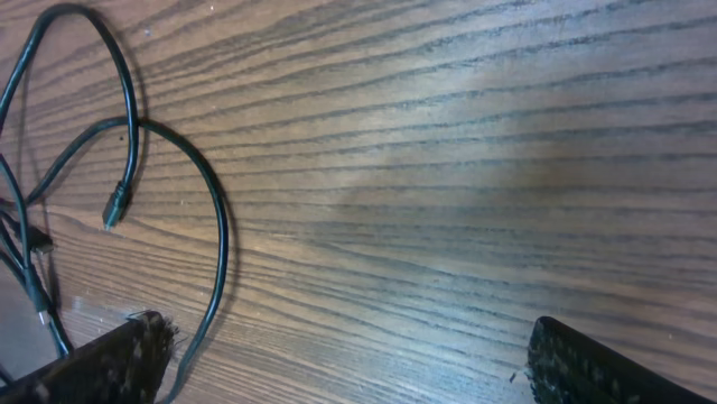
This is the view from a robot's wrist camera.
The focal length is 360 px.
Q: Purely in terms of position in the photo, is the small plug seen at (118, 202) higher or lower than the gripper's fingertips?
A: Higher.
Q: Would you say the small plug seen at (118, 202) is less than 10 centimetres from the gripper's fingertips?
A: Nope.
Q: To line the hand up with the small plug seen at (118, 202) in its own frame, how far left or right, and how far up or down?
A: Left: 14.3 centimetres, down: 2.0 centimetres.
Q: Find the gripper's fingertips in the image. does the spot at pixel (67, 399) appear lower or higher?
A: Lower.
